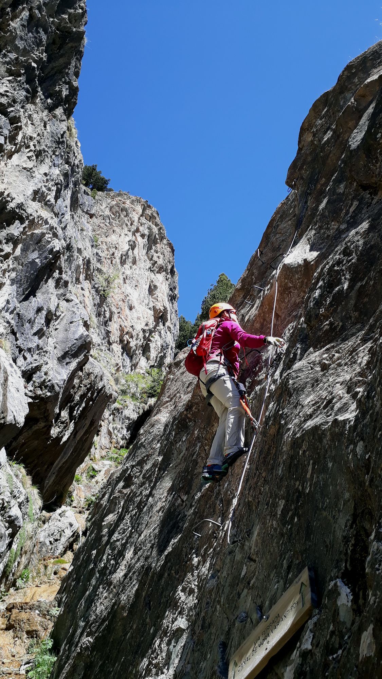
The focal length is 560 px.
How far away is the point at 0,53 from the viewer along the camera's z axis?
15398 millimetres

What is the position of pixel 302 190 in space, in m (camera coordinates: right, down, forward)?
(1.78, -2.38, 8.93)

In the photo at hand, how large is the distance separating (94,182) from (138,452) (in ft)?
127

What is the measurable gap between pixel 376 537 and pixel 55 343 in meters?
14.2

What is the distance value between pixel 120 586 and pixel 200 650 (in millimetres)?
3220

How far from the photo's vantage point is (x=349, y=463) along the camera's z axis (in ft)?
12.0

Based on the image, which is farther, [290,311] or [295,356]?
[290,311]

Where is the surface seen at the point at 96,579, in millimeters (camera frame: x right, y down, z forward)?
(-1503, 3801, 8875)

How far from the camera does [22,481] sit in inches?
567

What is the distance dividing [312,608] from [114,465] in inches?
863

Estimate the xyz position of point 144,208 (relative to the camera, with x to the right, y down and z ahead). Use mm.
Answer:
(-3677, -10347, 44219)

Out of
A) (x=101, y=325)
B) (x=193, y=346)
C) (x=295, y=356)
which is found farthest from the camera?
(x=101, y=325)

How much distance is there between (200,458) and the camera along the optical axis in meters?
7.68

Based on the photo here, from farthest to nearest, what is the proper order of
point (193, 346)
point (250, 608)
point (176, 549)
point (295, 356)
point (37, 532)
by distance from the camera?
point (37, 532)
point (193, 346)
point (176, 549)
point (295, 356)
point (250, 608)

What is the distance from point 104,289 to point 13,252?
68.7 ft

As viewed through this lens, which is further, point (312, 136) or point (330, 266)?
point (312, 136)

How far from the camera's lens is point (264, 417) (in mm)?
5902

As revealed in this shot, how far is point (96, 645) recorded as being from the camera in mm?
7605

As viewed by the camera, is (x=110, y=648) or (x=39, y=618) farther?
(x=39, y=618)

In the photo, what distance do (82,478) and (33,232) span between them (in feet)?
36.7

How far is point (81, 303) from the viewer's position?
2745 cm

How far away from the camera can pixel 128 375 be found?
33719 millimetres

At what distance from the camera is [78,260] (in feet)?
86.0
